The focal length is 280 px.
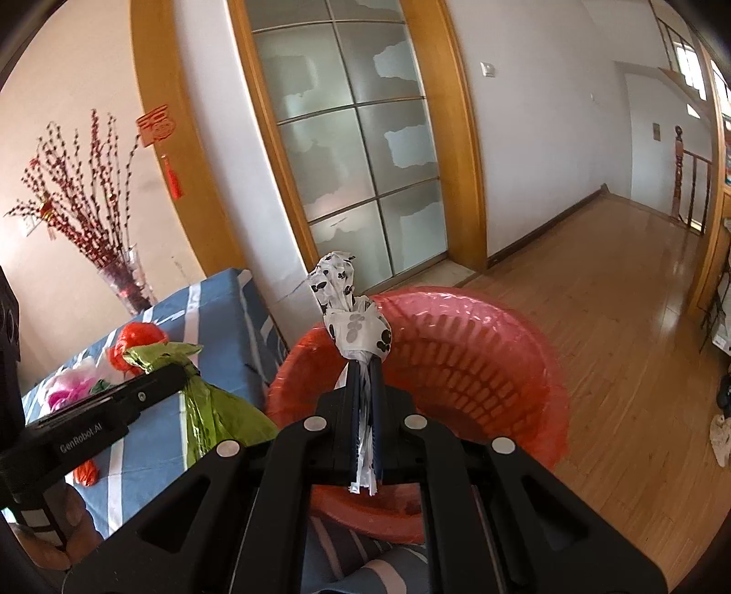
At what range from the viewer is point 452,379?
392mm

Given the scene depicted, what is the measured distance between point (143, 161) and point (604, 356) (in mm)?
1930

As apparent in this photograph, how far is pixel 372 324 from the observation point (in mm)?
128

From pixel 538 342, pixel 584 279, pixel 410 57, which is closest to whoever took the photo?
pixel 538 342

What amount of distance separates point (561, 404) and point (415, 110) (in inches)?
62.18

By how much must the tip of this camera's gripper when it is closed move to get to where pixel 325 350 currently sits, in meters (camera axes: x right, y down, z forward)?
(-0.046, 0.024, 0.189)

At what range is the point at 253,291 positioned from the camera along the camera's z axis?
591 mm

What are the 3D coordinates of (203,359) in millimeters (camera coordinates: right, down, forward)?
(-208, 80, 315)

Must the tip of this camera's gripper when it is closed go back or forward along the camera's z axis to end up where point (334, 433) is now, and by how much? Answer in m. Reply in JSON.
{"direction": "back", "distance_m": 0.052}

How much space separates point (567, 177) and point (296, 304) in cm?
233.7

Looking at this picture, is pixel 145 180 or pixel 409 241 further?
pixel 409 241

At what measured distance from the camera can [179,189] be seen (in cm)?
38.1

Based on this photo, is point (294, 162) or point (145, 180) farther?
point (294, 162)

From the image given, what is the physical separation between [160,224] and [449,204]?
58.27 inches

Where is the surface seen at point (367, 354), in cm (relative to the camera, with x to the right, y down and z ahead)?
(0.1, 2.5, 12.0)

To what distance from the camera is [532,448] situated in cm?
15.7

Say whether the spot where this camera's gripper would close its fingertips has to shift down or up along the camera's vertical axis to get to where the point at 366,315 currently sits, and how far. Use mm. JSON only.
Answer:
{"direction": "up", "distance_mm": 28}

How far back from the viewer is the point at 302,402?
0.271 meters

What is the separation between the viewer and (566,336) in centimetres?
106.6

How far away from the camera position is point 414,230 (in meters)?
1.626

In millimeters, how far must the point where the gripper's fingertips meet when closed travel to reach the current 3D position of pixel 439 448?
68

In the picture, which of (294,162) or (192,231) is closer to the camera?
(192,231)

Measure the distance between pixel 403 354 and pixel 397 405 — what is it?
12.26 inches

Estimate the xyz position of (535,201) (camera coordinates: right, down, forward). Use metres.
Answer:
(1.209, -0.676, 1.650)

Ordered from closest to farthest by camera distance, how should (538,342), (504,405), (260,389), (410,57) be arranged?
(538,342)
(260,389)
(504,405)
(410,57)

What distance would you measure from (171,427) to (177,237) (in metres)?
0.781

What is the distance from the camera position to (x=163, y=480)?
0.558 feet
